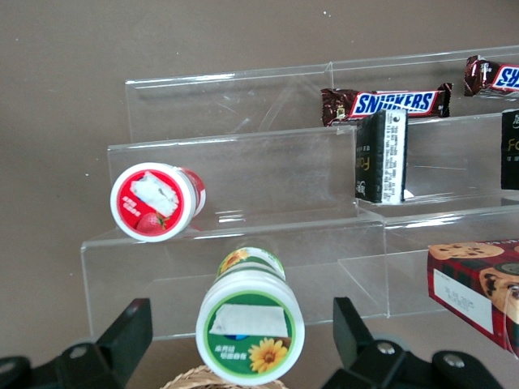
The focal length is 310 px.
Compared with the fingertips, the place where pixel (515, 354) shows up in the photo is lower.
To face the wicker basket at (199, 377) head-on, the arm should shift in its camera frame down.
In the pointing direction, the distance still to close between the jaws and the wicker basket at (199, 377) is 18.1 centimeters.
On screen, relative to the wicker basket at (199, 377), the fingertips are higher.
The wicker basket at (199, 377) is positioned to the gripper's left.
